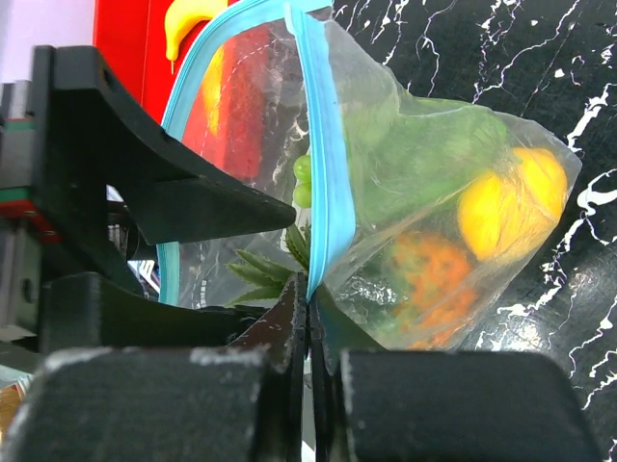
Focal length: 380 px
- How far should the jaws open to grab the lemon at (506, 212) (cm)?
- Approx. 9.5 cm
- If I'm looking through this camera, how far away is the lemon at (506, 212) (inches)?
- Approx. 10.7 in
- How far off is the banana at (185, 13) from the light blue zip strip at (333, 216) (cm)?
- Approx. 50.4 cm
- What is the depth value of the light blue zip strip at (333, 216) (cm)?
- Approx. 12.2 cm
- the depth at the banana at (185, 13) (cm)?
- Approx. 49.6 cm
